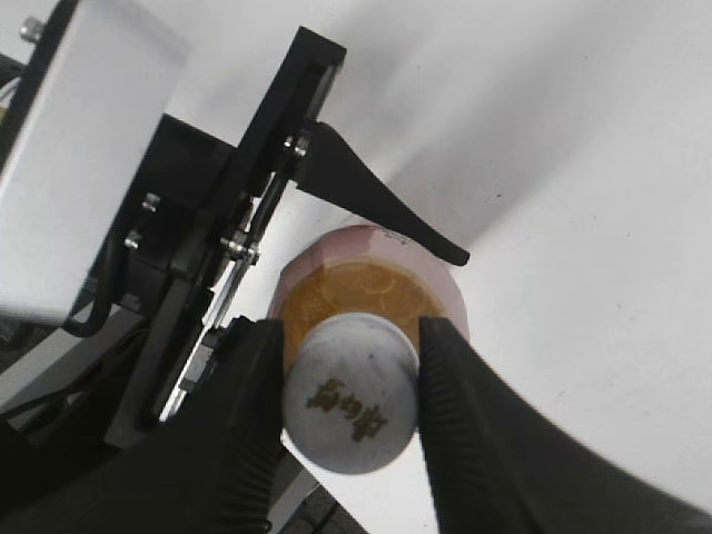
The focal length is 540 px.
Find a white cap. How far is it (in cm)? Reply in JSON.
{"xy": [352, 378], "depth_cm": 10.7}
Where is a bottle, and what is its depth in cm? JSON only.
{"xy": [352, 297], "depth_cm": 14.5}
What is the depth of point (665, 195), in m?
0.305
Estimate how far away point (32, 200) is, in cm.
10.3
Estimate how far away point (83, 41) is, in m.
0.102
